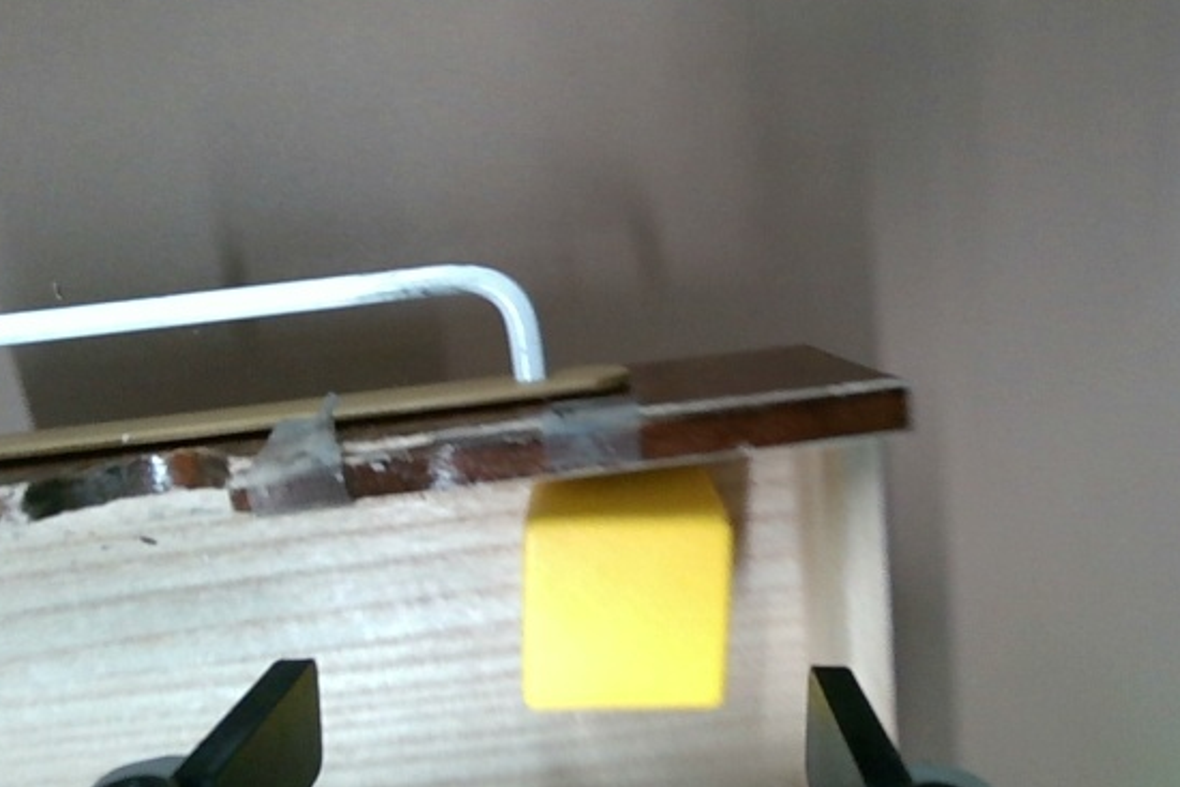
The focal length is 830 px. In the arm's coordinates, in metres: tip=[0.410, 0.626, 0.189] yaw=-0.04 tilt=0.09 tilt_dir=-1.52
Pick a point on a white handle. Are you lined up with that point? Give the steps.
White handle: pixel (402, 284)
Spot straight below the gripper: (577, 606)
Error right in the image ~ -0.041 m
Error up in the image ~ 0.075 m
Image right, in the arm's axes = (cos(yaw), sin(yaw)) = (cos(-0.04), sin(-0.04)) = (0.999, -0.040)
Image up, in the arm's axes = (-sin(yaw), cos(yaw)) = (0.040, 0.999)
Move = error right * image right + error up * image up = -0.041 * (0.999, -0.040) + 0.075 * (0.040, 0.999) = (-0.038, 0.077) m
New position = tip + move = (0.410, 0.626) + (-0.038, 0.077) = (0.372, 0.703) m
Length of the move = sqrt((-0.038)**2 + 0.077**2) = 0.086 m
Lined up (within 0.02 m)? 0.086 >= 0.02, so no
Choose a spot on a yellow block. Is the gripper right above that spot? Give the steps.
Yellow block: pixel (627, 552)
Spot straight below the gripper: (577, 606)
Error right in the image ~ 0.011 m
Error up in the image ~ 0.013 m
Image right, in the arm's axes = (cos(yaw), sin(yaw)) = (cos(-0.04), sin(-0.04)) = (0.999, -0.040)
Image up, in the arm's axes = (-sin(yaw), cos(yaw)) = (0.040, 0.999)
Move = error right * image right + error up * image up = 0.011 * (0.999, -0.040) + 0.013 * (0.040, 0.999) = (0.012, 0.013) m
New position = tip + move = (0.410, 0.626) + (0.012, 0.013) = (0.422, 0.639) m
Length of the move = sqrt(0.012**2 + 0.013**2) = 0.018 m
Lined up (within 0.02 m)? 0.018 < 0.02, so yes
